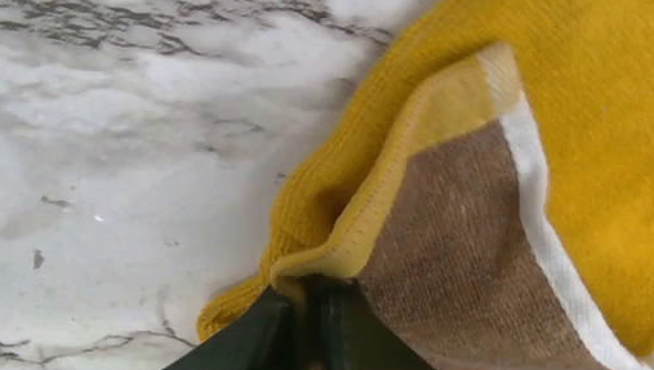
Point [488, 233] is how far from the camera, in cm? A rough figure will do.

14 centimetres.

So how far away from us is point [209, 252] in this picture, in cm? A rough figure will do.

15 centimetres.

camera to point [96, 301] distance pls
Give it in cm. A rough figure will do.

15 centimetres.

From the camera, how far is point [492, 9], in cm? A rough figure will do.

11 centimetres.

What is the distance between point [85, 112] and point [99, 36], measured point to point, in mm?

18 millimetres.

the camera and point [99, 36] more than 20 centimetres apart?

Nope.

